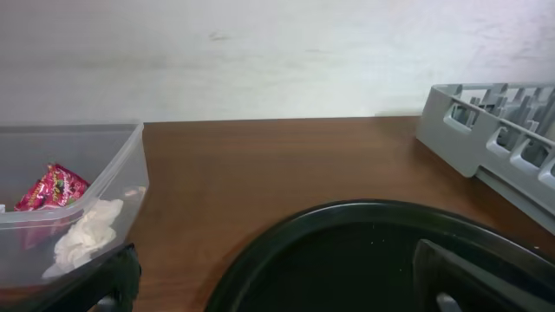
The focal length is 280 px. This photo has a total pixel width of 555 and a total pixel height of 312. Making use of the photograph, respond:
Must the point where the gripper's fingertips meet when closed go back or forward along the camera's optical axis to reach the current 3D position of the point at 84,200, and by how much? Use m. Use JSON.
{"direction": "forward", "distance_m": 0.128}

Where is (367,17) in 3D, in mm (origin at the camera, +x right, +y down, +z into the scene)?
(174, -274, 549)

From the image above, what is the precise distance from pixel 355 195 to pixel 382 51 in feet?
1.152

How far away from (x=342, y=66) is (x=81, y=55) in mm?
507

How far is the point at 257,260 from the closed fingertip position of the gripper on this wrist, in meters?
0.203

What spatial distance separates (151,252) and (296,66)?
1.434 feet

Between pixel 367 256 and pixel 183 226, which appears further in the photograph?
pixel 183 226

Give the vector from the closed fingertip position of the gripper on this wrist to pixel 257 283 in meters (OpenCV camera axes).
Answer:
(-0.019, 0.088, 0.175)

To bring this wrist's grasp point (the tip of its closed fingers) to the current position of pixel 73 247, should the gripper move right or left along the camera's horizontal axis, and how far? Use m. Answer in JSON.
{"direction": "left", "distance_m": 0.181}

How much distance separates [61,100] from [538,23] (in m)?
0.995

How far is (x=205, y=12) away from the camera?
51.2 cm

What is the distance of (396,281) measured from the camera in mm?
276

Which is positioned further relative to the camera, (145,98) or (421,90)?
(421,90)

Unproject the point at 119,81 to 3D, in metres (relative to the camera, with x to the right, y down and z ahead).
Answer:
(-0.312, -0.150, 0.548)

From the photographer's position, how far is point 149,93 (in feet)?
1.863

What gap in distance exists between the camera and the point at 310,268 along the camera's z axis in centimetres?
28.8

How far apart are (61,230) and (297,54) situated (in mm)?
485

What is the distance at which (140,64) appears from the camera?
1.772 feet

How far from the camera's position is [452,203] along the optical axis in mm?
383

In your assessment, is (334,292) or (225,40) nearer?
(334,292)

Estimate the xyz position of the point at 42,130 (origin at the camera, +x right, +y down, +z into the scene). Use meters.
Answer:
(-0.299, -0.034, 0.354)

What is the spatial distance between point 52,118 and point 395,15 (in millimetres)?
719

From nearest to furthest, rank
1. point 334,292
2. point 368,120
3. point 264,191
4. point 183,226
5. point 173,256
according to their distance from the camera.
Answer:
point 334,292 → point 173,256 → point 183,226 → point 264,191 → point 368,120

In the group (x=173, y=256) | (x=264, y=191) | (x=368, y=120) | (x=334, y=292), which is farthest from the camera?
(x=368, y=120)

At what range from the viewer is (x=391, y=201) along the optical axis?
1.153ft

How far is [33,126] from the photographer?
35.2 cm

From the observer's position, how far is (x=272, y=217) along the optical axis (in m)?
0.355
